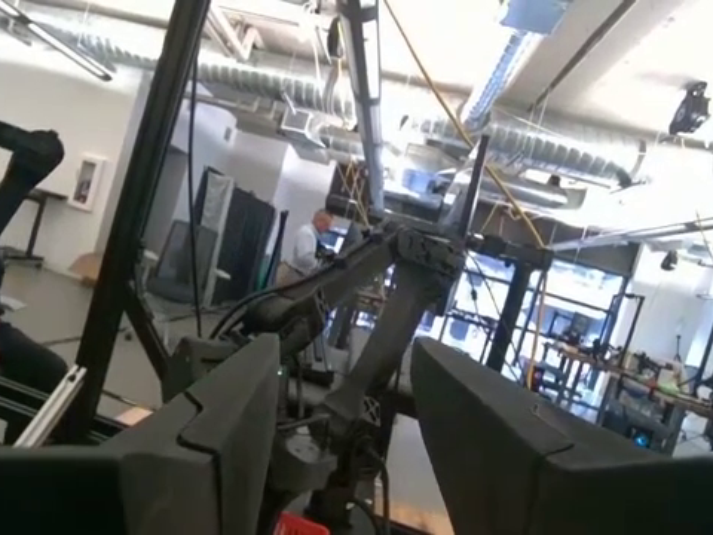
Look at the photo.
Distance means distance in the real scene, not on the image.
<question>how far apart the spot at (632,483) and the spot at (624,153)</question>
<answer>15.7 feet</answer>
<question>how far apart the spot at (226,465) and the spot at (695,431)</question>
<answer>16.8 feet</answer>
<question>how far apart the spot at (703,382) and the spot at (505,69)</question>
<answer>10.4 feet</answer>
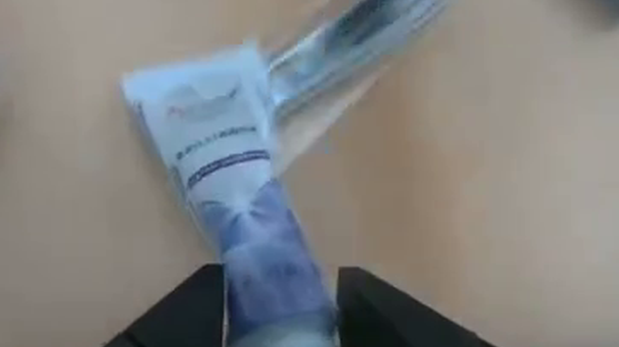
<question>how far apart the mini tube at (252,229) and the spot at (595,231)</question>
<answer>0.3 feet</answer>
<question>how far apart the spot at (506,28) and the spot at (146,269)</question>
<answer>0.4 feet</answer>
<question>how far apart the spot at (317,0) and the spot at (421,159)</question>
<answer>0.2 feet</answer>
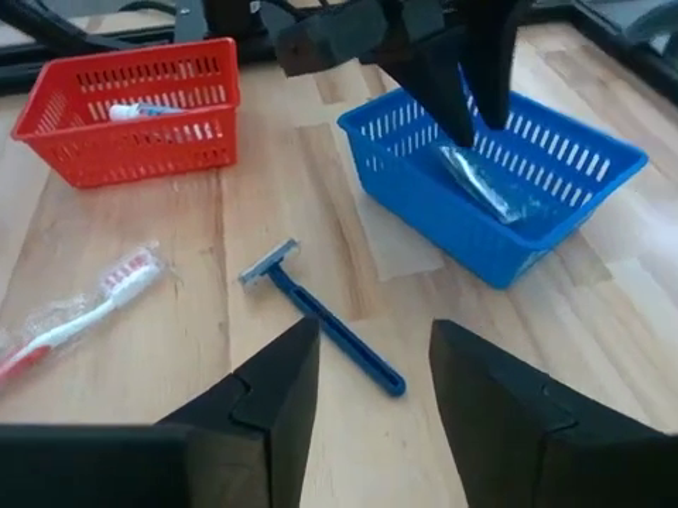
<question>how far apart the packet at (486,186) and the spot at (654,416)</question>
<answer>0.5 feet</answer>
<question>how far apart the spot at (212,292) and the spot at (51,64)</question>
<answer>0.8 feet</answer>
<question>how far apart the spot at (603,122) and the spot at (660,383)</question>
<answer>0.8 feet</answer>
